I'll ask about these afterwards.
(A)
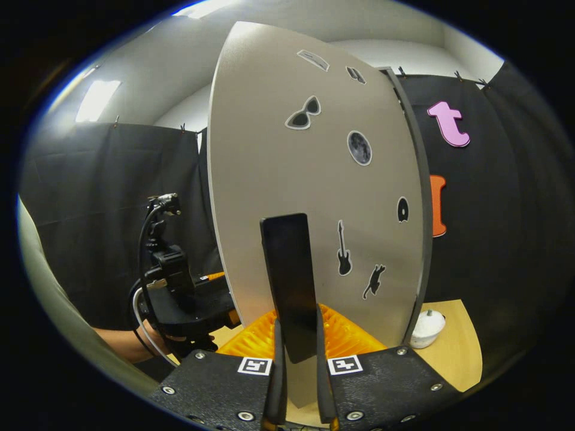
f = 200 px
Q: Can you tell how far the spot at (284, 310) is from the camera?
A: 9.7 cm
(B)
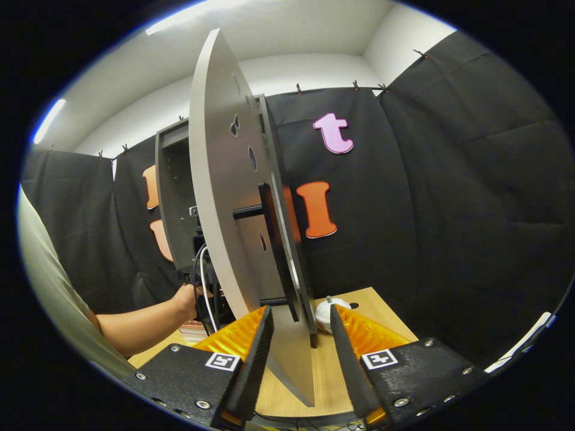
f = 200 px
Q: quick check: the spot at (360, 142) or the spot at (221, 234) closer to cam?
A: The spot at (221, 234)
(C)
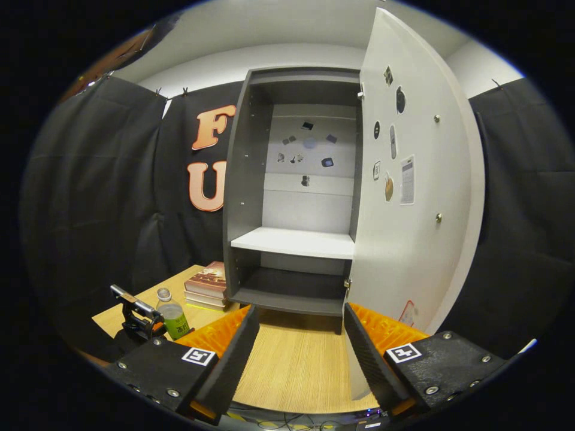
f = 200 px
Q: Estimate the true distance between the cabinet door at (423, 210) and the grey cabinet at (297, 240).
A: 45.2 cm
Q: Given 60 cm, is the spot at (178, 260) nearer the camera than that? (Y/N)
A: N
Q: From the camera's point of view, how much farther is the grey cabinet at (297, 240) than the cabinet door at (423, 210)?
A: 43.4 cm
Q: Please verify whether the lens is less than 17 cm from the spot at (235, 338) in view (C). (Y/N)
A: Y
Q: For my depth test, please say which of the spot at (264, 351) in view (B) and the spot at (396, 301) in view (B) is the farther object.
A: The spot at (396, 301) in view (B)
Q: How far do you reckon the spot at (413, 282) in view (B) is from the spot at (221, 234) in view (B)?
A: 119.2 cm
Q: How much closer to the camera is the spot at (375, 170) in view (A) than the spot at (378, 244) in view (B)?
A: 77.8 cm
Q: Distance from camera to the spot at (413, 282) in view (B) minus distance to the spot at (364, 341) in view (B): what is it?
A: 83.6 cm
